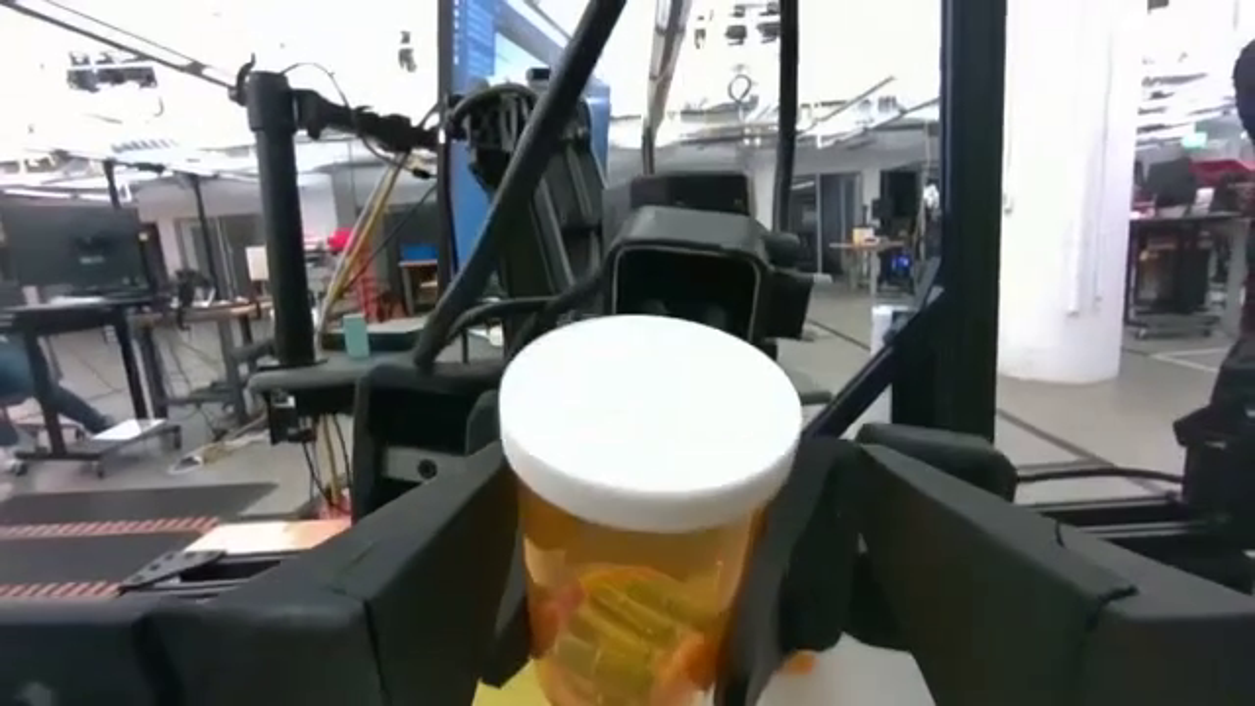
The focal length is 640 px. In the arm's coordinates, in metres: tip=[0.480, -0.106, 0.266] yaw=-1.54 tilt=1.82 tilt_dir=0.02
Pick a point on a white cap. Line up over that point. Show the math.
White cap: at (652, 408)
Where the gripper would land: (691, 470)
Offset right in the picture ≈ -0.008 m
Offset up in the picture ≈ -0.018 m, after correcting for the viewing angle (in raw pixels, the point is above the landing spot)
Picture right, in the arm's axes = (cos(yaw), sin(yaw)) = (cos(-1.54), sin(-1.54)) = (0.031, -1.000)
Picture up, in the arm's axes = (-sin(yaw), cos(yaw)) = (1.000, 0.031)
Move = offset right * picture right + offset up * picture up = -0.008 * (0.031, -1.000) + (-0.018) * (1.000, 0.031) = (-0.018, 0.007) m
Goal = tip + move = (0.480, -0.106) + (-0.018, 0.007) = (0.462, -0.099) m
Length of the move = sqrt((-0.018)^2 + 0.007^2) = 0.019 m
Lined up already (within 0.02 m)? 0.019 < 0.02, so yes
